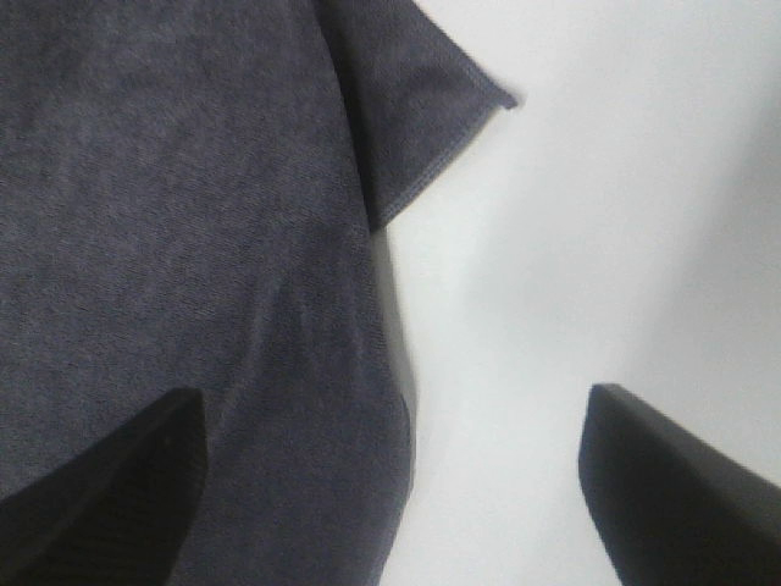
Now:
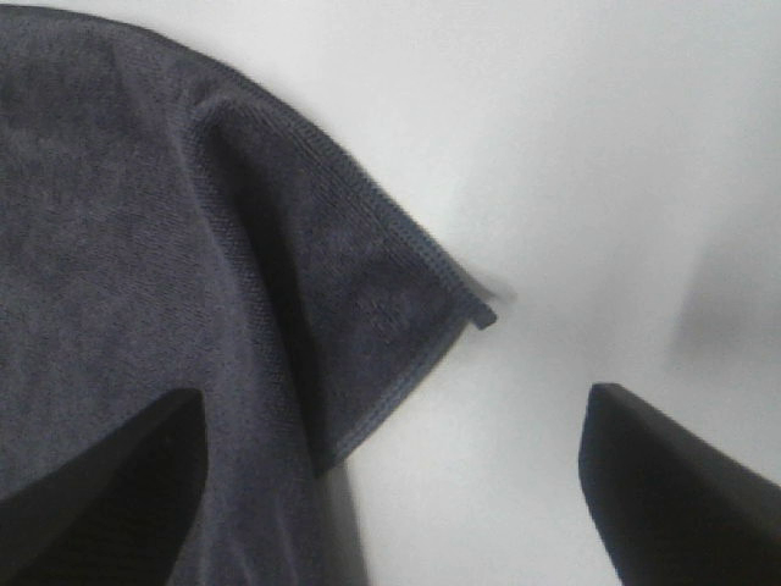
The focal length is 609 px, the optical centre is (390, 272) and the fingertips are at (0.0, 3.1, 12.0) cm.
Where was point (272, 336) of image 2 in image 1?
[343, 122]
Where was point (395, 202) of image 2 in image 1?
[441, 26]
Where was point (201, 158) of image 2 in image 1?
out of view
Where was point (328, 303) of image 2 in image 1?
[387, 102]
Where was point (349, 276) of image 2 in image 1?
[405, 79]
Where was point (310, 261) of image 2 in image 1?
[374, 69]
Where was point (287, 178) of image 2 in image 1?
[358, 5]
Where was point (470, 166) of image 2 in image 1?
out of view
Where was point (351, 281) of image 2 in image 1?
[406, 84]
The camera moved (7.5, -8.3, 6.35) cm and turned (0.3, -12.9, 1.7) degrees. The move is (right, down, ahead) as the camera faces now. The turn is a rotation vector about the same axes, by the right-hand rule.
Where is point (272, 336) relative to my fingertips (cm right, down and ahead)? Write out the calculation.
In image 1: (343, 122)
Lens distortion: small
Without the rotation = (343, 122) rotated by (-0.3, 12.9, -1.7) degrees = (476, 124)
Disparity in y = 124 - 336 = -212 px
Pixels from centre = 124 - 272 = -148 px
Depth = (focal length * move down - pixels from centre * move ahead) / disparity = (609 * (-8.3) - (-148) * 6.35) / (-212) = (-5054.7 - (-939.8)) / (-212) = -4114.9 / (-212) = 19.4 cm
Right of the camera = (x - centre x) * depth / focal length = (272 - 390) * 19.4 / 609 = -3.8 cm
Down from the camera = (y - centre y) * depth / focal length = (336 - 272) * 19.4 / 609 = 2.0 cm
Offset = (right, down, depth) - fingertips = (-3.8, 2.0, 19.4) - (0.0, 3.1, 12.0) = (-3.8, -1.1, 7.4) cm
Is that point where the fingertips would close? no
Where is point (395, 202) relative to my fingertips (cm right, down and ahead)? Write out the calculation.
In image 1: (441, 26)
Lens distortion: small
Without the rotation = (441, 26) rotated by (-0.3, 12.9, -1.7) degrees = (576, 15)
Disparity in y = 15 - 202 = -187 px
Pixels from centre = 15 - 272 = -257 px
Depth = (focal length * move down - pixels from centre * move ahead) / disparity = (609 * (-8.3) - (-257) * 6.35) / (-187) = (-5054.7 - (-1631.95)) / (-187) = -3422.75 / (-187) = 18.3 cm
Right of the camera = (x - centre x) * depth / focal length = (395 - 390) * 18.3 / 609 = 0.2 cm
Down from the camera = (y - centre y) * depth / focal length = (202 - 272) * 18.3 / 609 = -2.1 cm
Offset = (right, down, depth) - fingertips = (0.2, -2.1, 18.3) - (0.0, 3.1, 12.0) = (0.2, -5.2, 6.3) cm
Is that point where the fingertips would close? no
